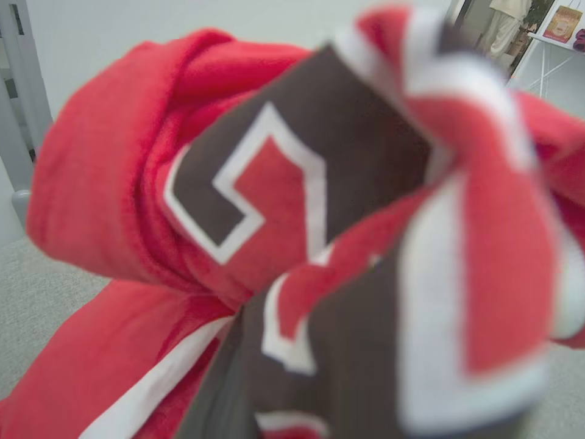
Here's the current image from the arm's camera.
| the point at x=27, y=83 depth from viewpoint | 16 inches |
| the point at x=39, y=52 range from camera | 16 inches |
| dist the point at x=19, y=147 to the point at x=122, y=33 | 9 inches |
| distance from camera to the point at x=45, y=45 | 16 inches |
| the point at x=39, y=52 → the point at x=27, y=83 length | 2 inches |
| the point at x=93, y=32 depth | 16 inches |
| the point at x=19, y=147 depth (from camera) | 17 inches |
